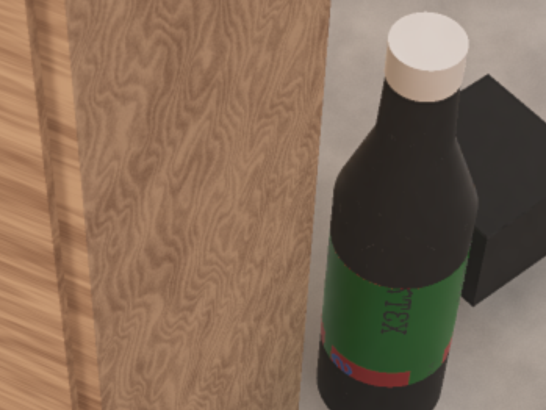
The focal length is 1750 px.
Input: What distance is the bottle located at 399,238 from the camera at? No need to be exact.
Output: The bottle located at 399,238 appears at a camera distance of 70 centimeters.
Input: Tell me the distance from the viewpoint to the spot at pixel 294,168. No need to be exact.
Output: The distance between the lens and the spot at pixel 294,168 is 62 centimeters.
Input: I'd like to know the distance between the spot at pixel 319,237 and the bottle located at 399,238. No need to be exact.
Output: As the crow flies, the spot at pixel 319,237 to the bottle located at 399,238 is 18 centimeters.
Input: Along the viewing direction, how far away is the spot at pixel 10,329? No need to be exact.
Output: The spot at pixel 10,329 has a depth from the camera of 49 centimeters.
